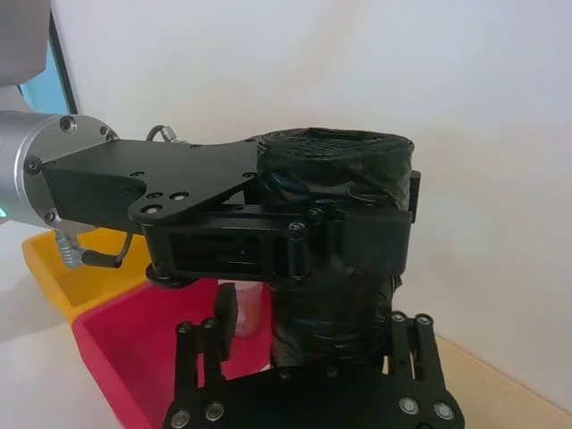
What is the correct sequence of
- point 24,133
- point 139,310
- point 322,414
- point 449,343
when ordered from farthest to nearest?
point 139,310, point 449,343, point 24,133, point 322,414

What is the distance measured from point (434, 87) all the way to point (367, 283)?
0.21m

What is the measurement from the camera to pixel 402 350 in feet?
0.42

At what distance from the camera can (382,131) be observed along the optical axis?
311 mm

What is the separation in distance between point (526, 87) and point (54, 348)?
0.51 m

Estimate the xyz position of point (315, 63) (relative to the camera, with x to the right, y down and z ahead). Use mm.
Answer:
(30, -145, 334)

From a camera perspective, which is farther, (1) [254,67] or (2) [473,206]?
(1) [254,67]

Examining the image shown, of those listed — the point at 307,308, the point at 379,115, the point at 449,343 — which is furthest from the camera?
the point at 449,343

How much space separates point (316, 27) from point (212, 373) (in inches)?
12.01

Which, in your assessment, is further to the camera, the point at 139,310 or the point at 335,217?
the point at 139,310

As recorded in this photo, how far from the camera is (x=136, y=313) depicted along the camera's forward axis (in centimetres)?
39.0

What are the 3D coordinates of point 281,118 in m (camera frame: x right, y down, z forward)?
(-0.003, -0.107, 0.391)

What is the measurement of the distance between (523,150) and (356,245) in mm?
206

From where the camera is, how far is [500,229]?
0.885 ft

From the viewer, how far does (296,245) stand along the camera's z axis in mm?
102

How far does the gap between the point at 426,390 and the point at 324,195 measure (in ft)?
0.21

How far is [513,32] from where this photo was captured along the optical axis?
0.22 metres

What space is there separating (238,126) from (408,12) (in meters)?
0.24

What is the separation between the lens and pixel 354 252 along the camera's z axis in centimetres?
10.5

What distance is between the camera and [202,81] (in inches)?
18.47

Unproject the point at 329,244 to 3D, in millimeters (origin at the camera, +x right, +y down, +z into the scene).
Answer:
(13, 9, 106)

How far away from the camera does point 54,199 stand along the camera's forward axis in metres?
0.15

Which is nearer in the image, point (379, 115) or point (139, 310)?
point (379, 115)
